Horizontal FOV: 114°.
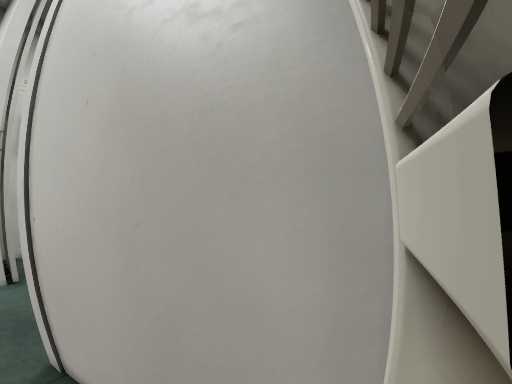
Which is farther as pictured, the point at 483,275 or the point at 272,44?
the point at 272,44

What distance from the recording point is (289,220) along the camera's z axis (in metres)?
0.181

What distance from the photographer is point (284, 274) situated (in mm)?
182

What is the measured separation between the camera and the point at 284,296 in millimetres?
181

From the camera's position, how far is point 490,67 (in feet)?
0.144

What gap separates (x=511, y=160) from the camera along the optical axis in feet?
0.141

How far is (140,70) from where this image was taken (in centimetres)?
24.3

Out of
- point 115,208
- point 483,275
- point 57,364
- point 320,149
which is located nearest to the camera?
point 483,275

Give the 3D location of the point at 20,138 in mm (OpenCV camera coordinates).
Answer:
(-506, -115, 382)

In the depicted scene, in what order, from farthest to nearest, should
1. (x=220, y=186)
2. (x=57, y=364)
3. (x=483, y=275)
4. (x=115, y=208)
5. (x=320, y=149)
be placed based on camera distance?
(x=57, y=364), (x=115, y=208), (x=220, y=186), (x=320, y=149), (x=483, y=275)

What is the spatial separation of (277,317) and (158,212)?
5.49 inches

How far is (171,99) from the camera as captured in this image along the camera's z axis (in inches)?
8.78

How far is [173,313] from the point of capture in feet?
0.728

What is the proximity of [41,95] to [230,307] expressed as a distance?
1.731 ft

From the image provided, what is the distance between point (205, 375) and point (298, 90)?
10.74 inches

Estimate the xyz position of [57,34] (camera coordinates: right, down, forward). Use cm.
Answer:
(-42.9, -34.1, 36.6)

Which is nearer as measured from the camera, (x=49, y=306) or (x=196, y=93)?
(x=196, y=93)

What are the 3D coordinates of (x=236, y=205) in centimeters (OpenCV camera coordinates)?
(-1.5, 1.0, 19.6)

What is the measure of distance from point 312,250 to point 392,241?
5.6 cm

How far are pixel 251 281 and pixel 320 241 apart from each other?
0.205 feet

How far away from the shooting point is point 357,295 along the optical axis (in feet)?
0.529

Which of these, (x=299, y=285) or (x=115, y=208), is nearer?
(x=299, y=285)
